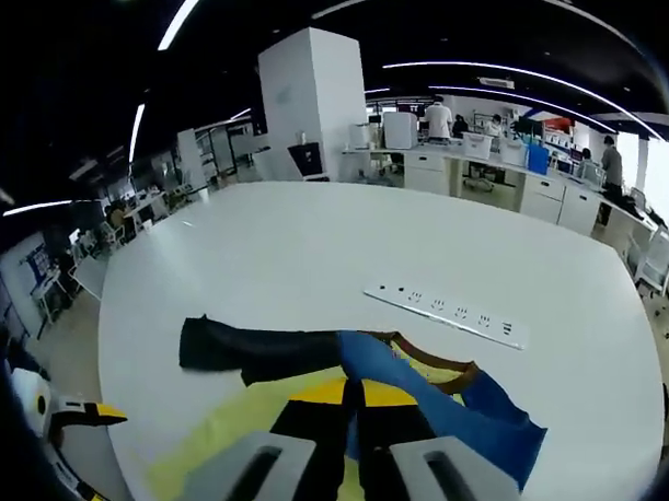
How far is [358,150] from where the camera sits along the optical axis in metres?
2.267

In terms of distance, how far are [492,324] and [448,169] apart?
6.803 ft

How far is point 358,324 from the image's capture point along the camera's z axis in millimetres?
338

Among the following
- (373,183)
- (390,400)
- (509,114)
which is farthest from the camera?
(509,114)

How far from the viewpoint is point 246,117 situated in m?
5.287

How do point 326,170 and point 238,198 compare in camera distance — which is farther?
point 326,170

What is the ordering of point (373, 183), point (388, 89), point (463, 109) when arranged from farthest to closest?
point (388, 89), point (463, 109), point (373, 183)

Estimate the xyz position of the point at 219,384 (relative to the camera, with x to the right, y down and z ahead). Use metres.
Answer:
(-0.172, 0.189, 0.263)

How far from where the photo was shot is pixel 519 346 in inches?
9.30

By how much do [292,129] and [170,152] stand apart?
175.91 inches

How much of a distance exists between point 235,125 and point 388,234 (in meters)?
6.603

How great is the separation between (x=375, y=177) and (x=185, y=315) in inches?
101.04

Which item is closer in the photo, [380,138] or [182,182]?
[380,138]

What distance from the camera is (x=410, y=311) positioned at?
0.346 meters

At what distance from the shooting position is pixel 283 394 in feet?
0.798

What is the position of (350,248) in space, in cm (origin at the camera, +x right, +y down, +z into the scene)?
(3.8, -0.4, 53.5)

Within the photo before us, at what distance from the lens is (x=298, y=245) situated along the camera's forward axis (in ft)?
1.925

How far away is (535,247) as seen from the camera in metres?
0.435

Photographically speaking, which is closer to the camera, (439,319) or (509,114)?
(439,319)

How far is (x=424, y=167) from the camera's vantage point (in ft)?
6.260

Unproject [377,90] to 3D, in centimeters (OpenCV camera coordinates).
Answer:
(108.6, -452.6, 523.0)

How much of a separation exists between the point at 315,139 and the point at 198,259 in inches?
86.27

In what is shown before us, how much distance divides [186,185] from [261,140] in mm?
3211
